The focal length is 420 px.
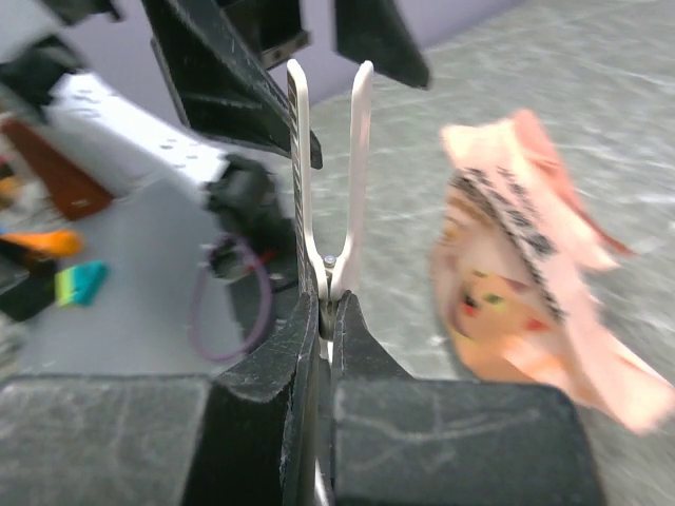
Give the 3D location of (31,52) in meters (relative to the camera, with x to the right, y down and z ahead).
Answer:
(-0.335, -0.212, 0.437)

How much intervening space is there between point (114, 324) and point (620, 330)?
2.251 ft

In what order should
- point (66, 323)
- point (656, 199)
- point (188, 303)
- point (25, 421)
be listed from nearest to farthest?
point (25, 421)
point (656, 199)
point (188, 303)
point (66, 323)

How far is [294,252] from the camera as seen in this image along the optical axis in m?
0.602

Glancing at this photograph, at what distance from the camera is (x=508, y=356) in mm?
359

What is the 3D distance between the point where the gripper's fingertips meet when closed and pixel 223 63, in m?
0.127

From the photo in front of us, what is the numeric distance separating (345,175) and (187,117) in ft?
1.490

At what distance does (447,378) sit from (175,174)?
1.312 ft

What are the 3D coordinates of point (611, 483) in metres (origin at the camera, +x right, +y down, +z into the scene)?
(0.239, 0.209, 0.368)

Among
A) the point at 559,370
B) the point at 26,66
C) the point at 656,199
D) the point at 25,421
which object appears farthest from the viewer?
the point at 656,199

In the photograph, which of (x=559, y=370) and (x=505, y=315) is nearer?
(x=559, y=370)

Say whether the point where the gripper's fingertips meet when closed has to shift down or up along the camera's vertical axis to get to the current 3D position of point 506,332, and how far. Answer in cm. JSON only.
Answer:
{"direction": "down", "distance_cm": 5.6}

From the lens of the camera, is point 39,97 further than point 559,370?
Yes

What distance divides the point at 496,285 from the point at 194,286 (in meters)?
0.452

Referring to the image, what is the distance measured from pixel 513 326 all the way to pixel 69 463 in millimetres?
383

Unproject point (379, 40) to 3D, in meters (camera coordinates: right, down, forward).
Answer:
(0.020, -0.125, 0.245)

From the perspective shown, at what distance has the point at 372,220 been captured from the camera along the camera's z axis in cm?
59.9

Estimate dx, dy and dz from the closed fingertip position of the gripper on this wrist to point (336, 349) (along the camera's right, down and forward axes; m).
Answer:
(0.003, 0.004, -0.056)

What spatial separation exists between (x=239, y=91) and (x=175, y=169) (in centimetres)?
33.3

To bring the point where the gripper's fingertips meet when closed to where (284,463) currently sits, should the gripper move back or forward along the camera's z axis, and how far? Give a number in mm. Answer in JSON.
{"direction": "back", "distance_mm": 89}

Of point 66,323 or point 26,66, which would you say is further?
point 66,323

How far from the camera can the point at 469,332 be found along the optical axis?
1.302 feet

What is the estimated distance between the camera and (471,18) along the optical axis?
0.780 metres

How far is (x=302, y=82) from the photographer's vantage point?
0.389ft

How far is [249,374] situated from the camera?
77 millimetres

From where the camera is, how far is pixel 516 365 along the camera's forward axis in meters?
0.351

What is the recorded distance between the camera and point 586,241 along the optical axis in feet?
1.201
